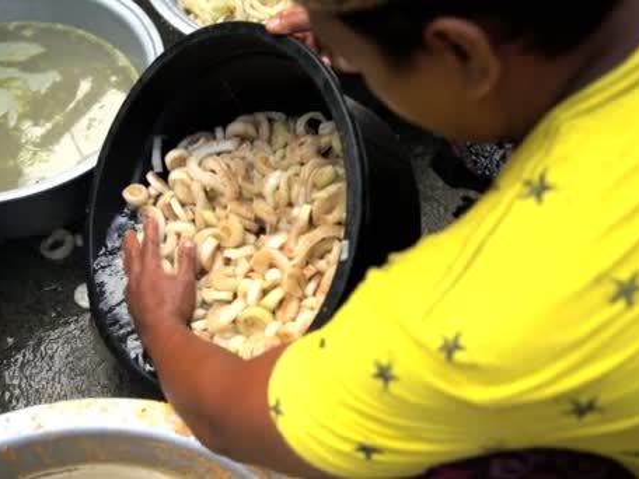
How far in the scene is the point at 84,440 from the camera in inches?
50.0

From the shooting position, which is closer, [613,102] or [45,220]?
[613,102]

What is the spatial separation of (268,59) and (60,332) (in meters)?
0.58

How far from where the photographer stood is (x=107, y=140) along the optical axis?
4.65 ft

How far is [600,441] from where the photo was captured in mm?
795

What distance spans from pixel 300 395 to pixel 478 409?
6.3 inches

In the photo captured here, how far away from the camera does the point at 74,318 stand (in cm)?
159

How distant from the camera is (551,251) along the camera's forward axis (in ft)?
2.34

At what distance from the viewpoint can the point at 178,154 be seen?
4.86ft

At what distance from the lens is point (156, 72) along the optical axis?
1.39 meters

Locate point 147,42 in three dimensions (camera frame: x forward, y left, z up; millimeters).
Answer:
(1670, 301, 345)

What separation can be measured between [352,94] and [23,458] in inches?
30.8

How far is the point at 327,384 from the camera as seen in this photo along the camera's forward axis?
2.64 ft

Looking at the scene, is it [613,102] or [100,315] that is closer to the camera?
[613,102]

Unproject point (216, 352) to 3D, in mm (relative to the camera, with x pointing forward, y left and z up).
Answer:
(1081, 116, -128)

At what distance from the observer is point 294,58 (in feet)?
4.07

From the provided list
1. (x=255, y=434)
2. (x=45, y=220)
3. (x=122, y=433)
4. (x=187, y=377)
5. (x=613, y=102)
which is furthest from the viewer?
(x=45, y=220)

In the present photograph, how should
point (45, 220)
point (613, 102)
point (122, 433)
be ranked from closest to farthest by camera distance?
point (613, 102)
point (122, 433)
point (45, 220)

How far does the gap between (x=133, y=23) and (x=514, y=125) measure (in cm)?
106

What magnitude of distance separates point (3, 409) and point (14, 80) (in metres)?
0.63

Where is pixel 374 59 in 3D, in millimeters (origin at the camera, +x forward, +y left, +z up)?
(752, -43, 141)

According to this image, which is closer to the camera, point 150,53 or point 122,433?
point 122,433

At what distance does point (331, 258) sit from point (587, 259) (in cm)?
69
